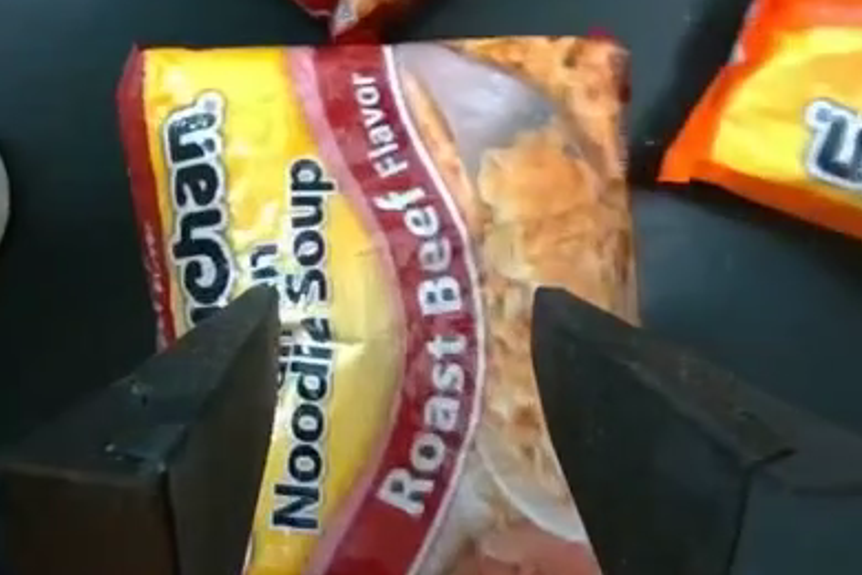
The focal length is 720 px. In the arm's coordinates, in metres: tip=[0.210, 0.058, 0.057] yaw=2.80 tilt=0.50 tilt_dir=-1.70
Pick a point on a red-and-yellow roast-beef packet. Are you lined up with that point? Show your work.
Red-and-yellow roast-beef packet: at (381, 255)
Where the gripper would land: (411, 313)
Offset right in the picture ≈ -0.006 m
Offset up in the picture ≈ 0.011 m
Picture right, in the arm's axes = (cos(yaw), sin(yaw)) = (cos(2.80), sin(2.80)) = (-0.942, 0.335)
Picture up, in the arm's axes = (-sin(yaw), cos(yaw)) = (-0.335, -0.942)
Move = offset right × picture right + offset up × picture up = -0.006 × (-0.942, 0.335) + 0.011 × (-0.335, -0.942) = (0.002, -0.012) m
New position = tip + move = (0.210, 0.058) + (0.002, -0.012) = (0.212, 0.046) m
Length of the move = √(0.002² + (-0.012)²) = 0.012 m
Lined up (within 0.02 m)? 0.012 < 0.02, so yes
